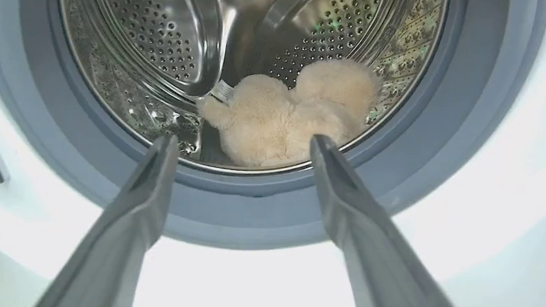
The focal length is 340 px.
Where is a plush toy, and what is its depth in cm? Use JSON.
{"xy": [269, 119], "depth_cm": 45.3}
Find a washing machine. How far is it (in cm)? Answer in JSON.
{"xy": [41, 13], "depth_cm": 22.0}
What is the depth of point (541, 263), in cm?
29.3
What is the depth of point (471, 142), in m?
0.238
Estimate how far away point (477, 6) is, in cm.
22.5
